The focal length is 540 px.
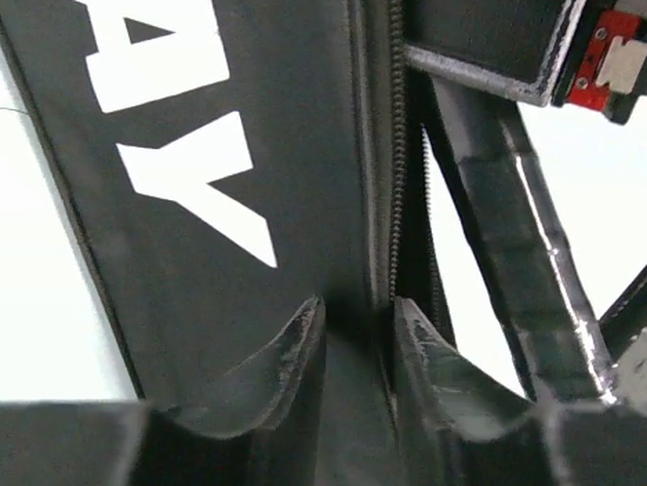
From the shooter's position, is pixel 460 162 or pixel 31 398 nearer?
pixel 460 162

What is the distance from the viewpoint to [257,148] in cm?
15.9

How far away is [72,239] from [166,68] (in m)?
0.070

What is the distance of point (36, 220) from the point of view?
194 mm

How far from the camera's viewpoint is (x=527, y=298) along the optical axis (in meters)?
0.137

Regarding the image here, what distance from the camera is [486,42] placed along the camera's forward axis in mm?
115

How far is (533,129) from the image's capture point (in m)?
0.250

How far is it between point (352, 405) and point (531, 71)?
0.101 m

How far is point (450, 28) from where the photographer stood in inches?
4.72

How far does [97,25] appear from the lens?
0.179 m

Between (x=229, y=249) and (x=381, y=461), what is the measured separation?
8.0 centimetres

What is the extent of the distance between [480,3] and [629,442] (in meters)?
0.105

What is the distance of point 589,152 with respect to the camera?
10.17 inches

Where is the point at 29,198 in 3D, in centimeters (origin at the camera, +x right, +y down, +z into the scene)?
(-10.1, -1.5, 19.3)

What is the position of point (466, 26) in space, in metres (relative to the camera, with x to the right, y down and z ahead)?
(0.032, -0.048, 0.117)

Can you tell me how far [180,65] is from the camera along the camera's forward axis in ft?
0.563

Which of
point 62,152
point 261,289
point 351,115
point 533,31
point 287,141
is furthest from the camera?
point 62,152

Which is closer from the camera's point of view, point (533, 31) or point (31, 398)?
point (533, 31)

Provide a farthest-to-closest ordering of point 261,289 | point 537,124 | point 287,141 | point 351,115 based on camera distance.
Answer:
point 537,124
point 261,289
point 287,141
point 351,115

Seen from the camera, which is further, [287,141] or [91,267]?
[91,267]

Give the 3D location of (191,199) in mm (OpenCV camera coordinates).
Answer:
(-43, -14, 179)

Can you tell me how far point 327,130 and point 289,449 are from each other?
0.080m

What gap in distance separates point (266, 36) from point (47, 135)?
0.093 metres
